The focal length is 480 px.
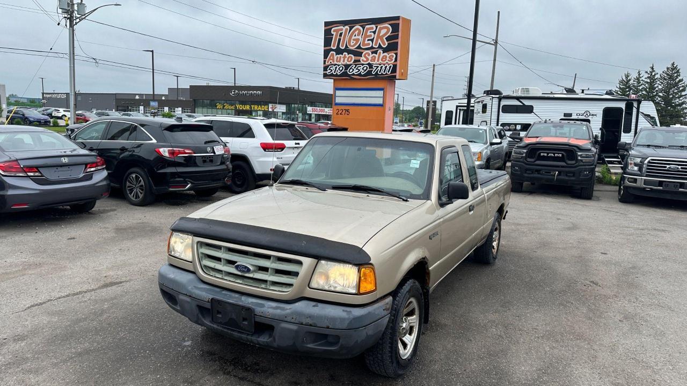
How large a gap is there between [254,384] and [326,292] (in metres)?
0.93

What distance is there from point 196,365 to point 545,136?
12.2 m

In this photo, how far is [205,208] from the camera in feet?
12.4

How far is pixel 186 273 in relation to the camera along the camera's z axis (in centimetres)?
339

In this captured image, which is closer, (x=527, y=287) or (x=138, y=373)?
(x=138, y=373)

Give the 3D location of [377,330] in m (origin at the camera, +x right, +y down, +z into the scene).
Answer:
(0.20, 0.84, 2.94)

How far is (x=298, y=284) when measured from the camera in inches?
115

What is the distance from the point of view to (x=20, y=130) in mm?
7582

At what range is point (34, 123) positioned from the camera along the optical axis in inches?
1576

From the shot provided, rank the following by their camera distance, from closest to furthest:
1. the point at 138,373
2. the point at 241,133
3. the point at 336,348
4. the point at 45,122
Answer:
the point at 336,348, the point at 138,373, the point at 241,133, the point at 45,122

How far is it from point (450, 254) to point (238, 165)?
7.63 meters

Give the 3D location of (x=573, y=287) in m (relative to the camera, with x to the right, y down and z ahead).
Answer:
(2.64, 1.08, 5.57)

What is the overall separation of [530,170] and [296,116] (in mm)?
68212

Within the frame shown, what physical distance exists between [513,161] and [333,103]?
592 cm

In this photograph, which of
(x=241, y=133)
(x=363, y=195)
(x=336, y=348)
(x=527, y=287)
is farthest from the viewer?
(x=241, y=133)

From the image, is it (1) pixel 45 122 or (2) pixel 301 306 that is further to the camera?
(1) pixel 45 122

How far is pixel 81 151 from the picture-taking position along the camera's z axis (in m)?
7.82

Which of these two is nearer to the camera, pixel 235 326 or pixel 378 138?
pixel 235 326

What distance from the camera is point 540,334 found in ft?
14.0

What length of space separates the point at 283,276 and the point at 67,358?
1.86m

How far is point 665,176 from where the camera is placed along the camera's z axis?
10859mm

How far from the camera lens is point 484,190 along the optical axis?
18.1ft

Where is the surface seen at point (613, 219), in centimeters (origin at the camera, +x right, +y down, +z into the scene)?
(548, 54, 981)
